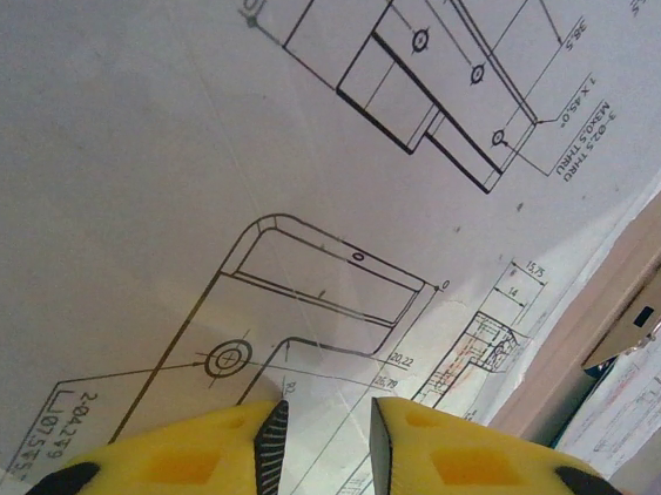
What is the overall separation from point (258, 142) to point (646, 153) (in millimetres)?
113

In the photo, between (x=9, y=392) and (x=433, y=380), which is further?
(x=433, y=380)

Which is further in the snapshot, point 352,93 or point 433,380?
point 433,380

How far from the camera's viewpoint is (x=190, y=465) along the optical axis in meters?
0.07

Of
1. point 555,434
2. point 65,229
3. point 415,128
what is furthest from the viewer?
point 555,434

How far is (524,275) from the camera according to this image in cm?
12.1

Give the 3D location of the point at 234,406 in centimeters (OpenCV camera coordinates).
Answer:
(-1.7, 2.9, 8.3)

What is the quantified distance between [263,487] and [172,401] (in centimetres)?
2.1

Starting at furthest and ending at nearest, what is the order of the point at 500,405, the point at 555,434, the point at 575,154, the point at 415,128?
the point at 555,434 → the point at 500,405 → the point at 575,154 → the point at 415,128

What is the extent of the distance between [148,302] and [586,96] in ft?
0.32

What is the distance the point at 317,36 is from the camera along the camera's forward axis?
61 millimetres

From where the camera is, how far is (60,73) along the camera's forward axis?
1.88 inches

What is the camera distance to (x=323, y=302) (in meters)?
0.09

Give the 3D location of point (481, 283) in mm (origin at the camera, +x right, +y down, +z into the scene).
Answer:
(36, 9, 112)

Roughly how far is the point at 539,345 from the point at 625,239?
43mm

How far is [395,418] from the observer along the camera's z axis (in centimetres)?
7.8

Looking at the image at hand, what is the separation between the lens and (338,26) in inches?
2.44

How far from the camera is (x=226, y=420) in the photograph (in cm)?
7.7

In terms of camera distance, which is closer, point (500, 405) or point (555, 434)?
point (500, 405)

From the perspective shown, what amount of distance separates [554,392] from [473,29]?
0.16m

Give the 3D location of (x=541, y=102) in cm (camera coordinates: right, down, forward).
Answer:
(4.2, -2.9, 9.2)

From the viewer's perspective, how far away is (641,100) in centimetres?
11.1

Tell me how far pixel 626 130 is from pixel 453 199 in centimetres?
5.7
